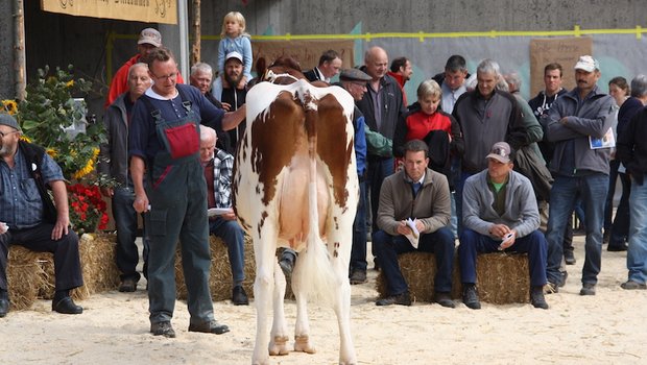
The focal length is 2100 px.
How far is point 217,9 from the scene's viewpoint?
103 ft

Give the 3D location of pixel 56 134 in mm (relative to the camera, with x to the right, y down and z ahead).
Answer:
(-2360, -430, 18557)

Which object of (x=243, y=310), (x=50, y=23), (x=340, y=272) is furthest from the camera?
(x=50, y=23)

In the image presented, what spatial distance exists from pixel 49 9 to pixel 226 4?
11583 millimetres

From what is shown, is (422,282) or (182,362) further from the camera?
(422,282)

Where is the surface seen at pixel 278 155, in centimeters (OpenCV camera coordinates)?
(-29, -17, 1331)

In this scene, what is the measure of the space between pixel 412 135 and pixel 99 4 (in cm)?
413

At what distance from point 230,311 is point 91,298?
56.8 inches

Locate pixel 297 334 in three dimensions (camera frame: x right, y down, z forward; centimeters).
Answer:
(-18, 105, 1452)

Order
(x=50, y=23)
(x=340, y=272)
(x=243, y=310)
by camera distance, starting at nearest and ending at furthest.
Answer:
(x=340, y=272) → (x=243, y=310) → (x=50, y=23)

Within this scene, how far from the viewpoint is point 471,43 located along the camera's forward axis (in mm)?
31147

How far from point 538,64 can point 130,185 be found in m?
12.3

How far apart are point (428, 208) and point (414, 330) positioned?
98.9 inches

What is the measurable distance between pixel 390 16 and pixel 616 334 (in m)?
16.1

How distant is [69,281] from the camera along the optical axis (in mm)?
17065

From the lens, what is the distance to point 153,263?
15.2 m

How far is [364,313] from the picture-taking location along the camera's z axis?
17.4 metres

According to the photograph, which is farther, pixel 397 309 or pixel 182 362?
pixel 397 309

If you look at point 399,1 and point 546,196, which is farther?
point 399,1

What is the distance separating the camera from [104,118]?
1982 centimetres

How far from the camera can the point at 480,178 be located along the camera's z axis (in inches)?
737

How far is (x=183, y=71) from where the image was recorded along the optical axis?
81.1ft

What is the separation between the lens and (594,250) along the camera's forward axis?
19425 mm
